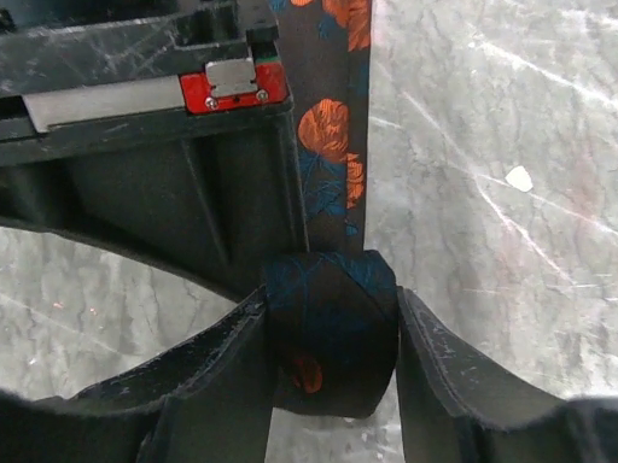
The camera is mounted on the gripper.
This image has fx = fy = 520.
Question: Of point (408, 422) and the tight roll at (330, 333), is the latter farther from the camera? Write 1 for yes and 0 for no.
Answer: 1

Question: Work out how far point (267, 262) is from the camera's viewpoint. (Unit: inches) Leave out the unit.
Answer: 5.8

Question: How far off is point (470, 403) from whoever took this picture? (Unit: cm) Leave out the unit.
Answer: 6.9

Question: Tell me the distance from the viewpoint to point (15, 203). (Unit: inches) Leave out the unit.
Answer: 5.0

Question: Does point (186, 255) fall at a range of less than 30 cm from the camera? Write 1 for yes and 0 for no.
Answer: 1

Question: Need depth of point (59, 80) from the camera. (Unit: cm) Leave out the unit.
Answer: 9.9

